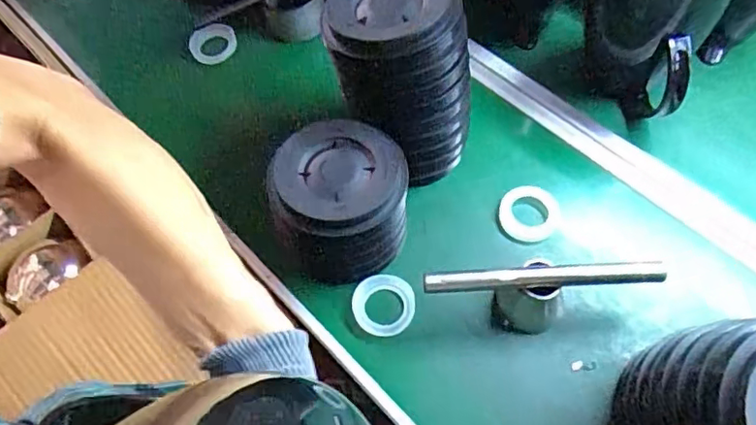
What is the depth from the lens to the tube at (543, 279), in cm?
48.8
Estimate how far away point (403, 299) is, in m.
0.543
